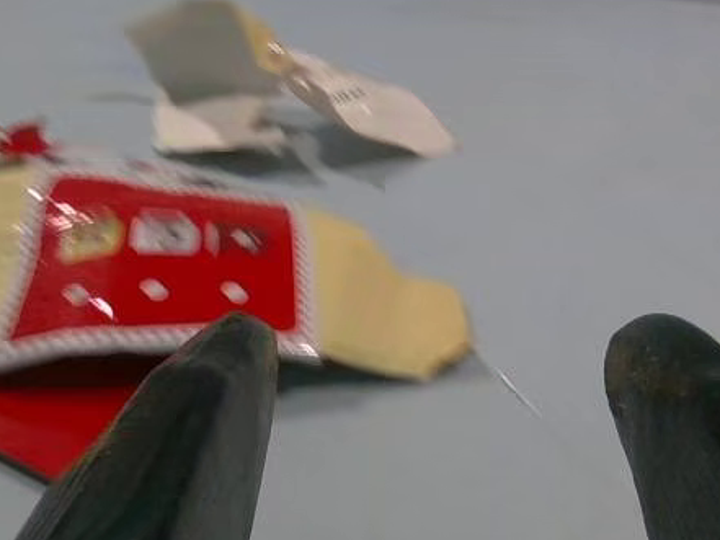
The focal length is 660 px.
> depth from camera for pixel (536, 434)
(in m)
0.185 meters
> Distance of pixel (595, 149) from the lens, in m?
0.353 meters
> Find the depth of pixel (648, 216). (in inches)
11.8 inches
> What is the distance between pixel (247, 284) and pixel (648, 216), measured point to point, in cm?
20.1 centimeters
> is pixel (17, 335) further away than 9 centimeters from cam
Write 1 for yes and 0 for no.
1
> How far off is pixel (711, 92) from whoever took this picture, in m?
0.448 meters
